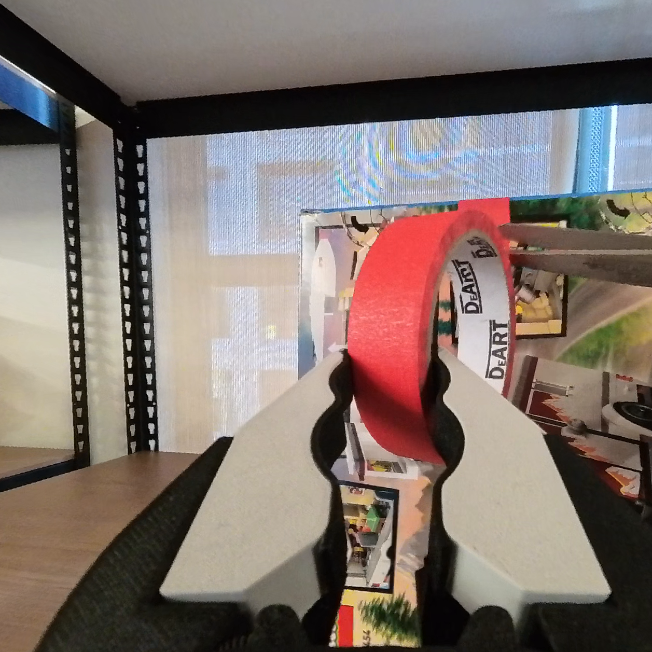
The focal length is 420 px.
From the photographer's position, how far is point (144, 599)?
2.46 inches

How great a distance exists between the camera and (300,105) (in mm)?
741

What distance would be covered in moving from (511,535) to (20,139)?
1042 millimetres

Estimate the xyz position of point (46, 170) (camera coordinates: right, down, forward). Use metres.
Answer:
(-0.478, -0.258, 0.901)

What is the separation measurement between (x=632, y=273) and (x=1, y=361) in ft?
3.49

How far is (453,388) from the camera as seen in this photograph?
4.10 inches

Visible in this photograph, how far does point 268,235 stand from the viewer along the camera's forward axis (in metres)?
0.75

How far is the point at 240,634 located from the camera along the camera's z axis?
0.194 feet

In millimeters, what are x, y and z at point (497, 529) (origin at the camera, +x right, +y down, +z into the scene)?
(30, 36, 64)

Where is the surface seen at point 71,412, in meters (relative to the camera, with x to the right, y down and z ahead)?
(-0.462, 0.178, 0.861)

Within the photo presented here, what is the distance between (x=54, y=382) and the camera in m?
0.88

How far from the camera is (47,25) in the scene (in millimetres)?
669

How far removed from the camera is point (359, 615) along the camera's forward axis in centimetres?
21.5

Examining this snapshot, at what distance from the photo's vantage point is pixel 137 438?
31.08 inches

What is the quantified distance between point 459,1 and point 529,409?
21.14 inches
